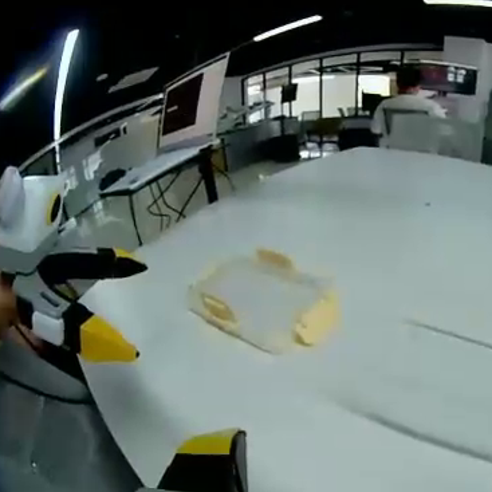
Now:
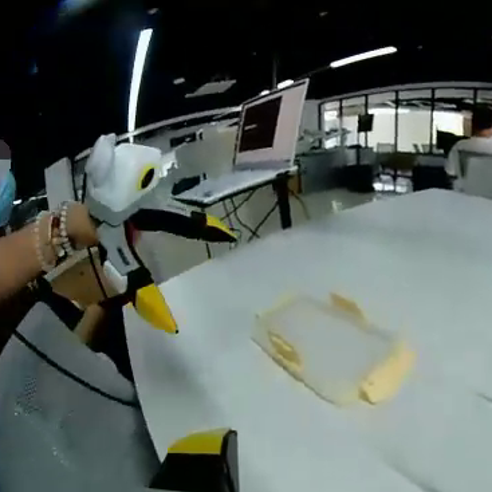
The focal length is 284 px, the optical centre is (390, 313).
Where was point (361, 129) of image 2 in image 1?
[285, 99]
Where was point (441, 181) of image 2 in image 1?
[367, 140]
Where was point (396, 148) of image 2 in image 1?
[321, 114]
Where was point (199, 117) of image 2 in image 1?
[122, 111]
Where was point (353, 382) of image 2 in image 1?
[287, 329]
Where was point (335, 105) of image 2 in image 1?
[258, 79]
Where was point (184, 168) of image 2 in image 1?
[110, 163]
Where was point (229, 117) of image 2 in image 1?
[152, 105]
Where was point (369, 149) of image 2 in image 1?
[293, 118]
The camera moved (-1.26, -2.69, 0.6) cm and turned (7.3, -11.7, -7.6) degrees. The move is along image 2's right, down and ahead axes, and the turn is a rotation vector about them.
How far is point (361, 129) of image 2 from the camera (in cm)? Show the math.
In image 1: (285, 99)
Lens distortion: too large to triangulate
Estimated depth ~ 429.2 cm
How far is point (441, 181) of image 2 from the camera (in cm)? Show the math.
In image 1: (367, 140)
Lens distortion: too large to triangulate
Estimated depth ~ 375.4 cm
